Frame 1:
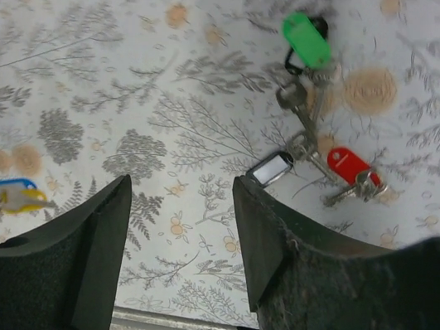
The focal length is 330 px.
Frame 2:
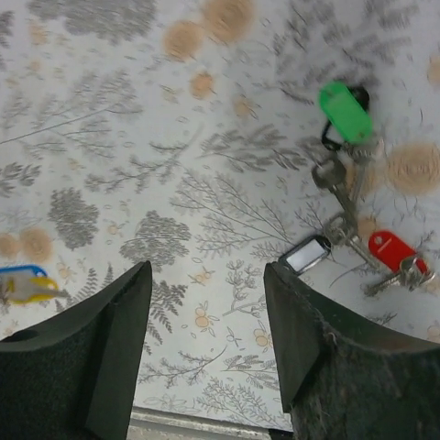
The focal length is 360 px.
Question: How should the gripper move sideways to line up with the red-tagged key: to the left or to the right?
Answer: right

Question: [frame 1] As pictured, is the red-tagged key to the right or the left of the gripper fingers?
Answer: right

